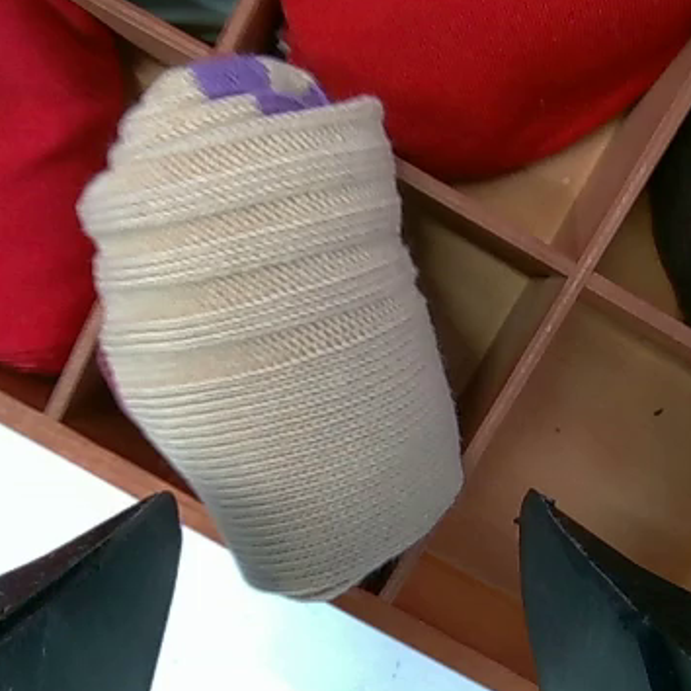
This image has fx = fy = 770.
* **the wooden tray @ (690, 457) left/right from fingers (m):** 0.090 to the right
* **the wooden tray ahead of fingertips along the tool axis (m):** 0.043
